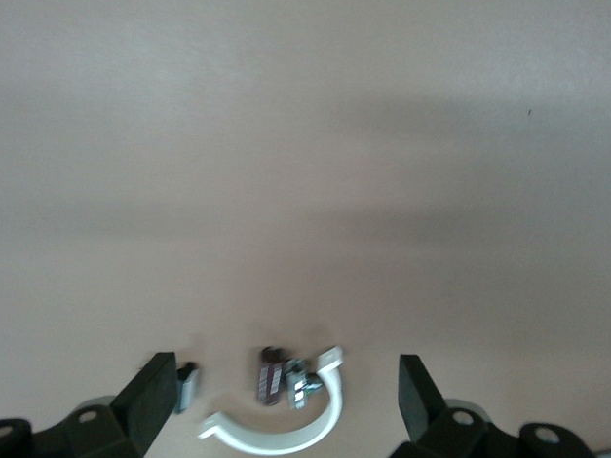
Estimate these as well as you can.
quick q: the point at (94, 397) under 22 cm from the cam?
no
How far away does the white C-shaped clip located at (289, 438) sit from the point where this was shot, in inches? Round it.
18 in
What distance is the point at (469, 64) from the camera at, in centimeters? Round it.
32 cm
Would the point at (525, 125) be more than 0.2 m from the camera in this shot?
yes
